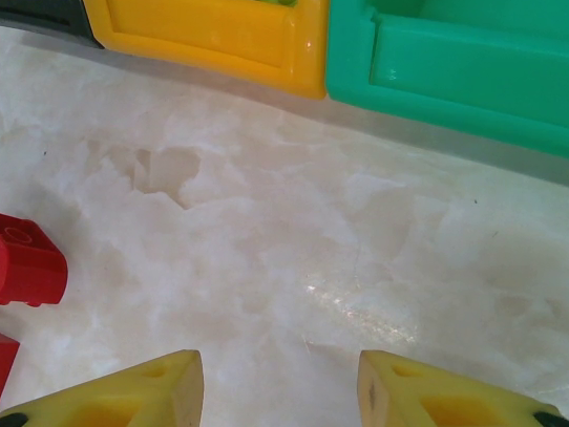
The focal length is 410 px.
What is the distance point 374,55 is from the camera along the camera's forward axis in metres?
0.124

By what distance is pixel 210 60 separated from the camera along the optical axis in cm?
16.1

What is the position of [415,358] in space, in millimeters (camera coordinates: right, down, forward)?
(43, 48, 137)

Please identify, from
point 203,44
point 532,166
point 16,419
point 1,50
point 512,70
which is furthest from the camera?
point 1,50

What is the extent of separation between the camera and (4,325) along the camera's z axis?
0.681 feet

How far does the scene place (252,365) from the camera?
6.14 inches

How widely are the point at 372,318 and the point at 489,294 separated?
39mm

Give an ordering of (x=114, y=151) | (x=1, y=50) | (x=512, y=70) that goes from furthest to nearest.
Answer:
(x=1, y=50) > (x=114, y=151) > (x=512, y=70)

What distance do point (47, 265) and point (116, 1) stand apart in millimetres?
123

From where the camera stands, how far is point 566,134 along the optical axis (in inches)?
4.26

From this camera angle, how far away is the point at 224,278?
0.170 meters

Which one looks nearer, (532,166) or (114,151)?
(532,166)

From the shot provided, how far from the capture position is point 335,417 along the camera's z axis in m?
0.141

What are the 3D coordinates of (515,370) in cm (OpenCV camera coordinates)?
(7.1, 4.8, 12.6)

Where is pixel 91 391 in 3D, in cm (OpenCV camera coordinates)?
(-3.3, 3.1, 7.0)

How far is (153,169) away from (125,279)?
0.177ft

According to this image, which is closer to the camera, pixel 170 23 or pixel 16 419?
pixel 16 419

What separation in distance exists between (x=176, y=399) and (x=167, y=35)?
0.479 ft

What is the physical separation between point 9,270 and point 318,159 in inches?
5.50

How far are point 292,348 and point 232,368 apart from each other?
2.6cm

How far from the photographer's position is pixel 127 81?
0.732 ft

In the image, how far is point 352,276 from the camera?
15.2 cm
